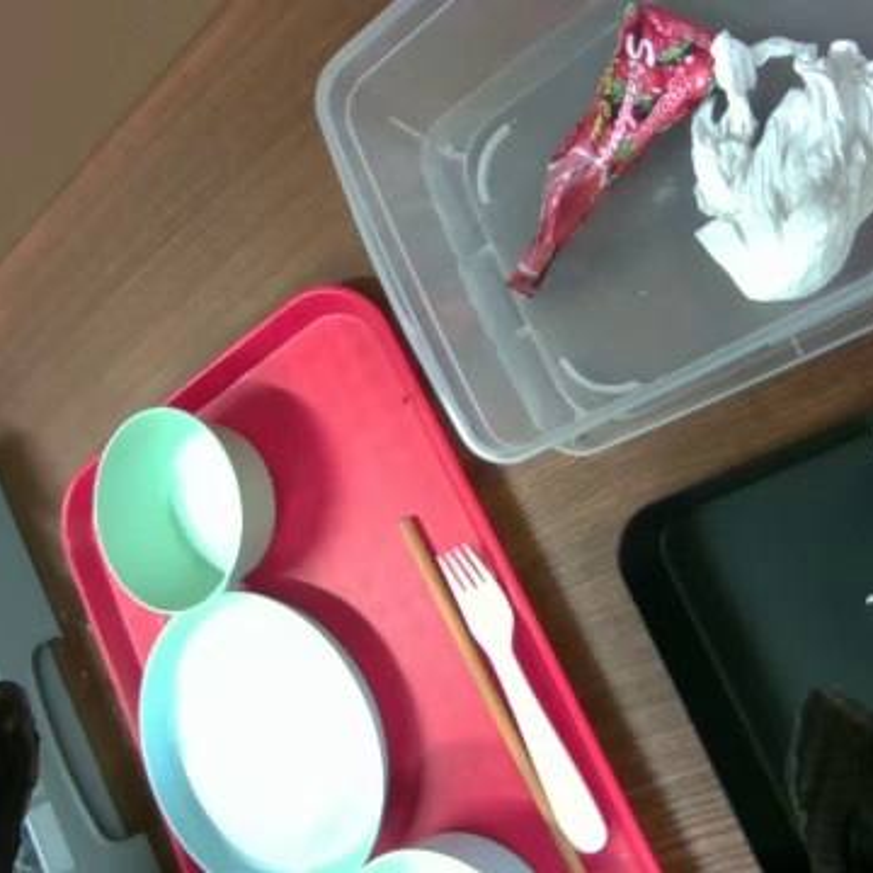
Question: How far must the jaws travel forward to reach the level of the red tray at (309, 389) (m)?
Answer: 0.355 m

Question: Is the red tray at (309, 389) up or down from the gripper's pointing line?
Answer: down

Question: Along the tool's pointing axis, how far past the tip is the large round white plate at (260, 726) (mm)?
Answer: 289 mm

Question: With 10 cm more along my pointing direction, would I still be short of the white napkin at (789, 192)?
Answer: yes

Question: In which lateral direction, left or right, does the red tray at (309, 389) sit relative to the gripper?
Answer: left

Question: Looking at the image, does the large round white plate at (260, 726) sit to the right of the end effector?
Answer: no

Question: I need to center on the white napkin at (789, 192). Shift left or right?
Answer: right

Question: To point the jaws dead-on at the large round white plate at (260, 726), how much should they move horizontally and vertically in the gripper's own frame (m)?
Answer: 0.094 m left / 0.289 m down

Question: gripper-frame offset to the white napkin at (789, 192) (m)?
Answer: 0.142 m right / 0.031 m up / 0.239 m forward

